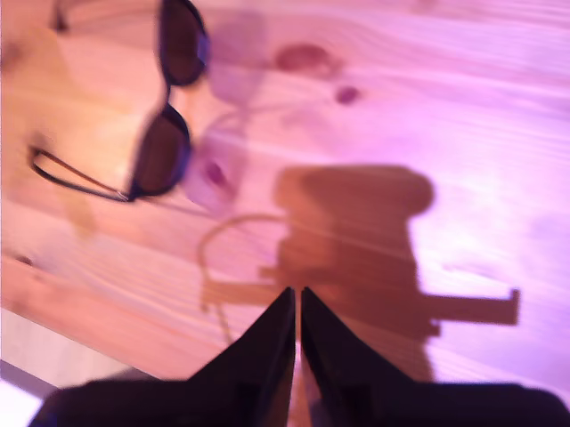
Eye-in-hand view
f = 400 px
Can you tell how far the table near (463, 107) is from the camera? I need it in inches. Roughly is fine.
about 9in

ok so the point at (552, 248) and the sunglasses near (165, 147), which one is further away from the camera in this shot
the sunglasses near (165, 147)

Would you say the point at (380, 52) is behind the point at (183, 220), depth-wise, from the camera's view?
no

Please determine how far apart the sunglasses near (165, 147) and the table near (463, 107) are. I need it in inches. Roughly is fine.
about 7in

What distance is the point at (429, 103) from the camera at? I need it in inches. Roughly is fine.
about 9in

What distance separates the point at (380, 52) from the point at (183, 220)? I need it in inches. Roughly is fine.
about 7in

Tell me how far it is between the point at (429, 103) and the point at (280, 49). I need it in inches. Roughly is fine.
about 4in

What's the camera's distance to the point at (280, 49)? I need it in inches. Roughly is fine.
about 10in

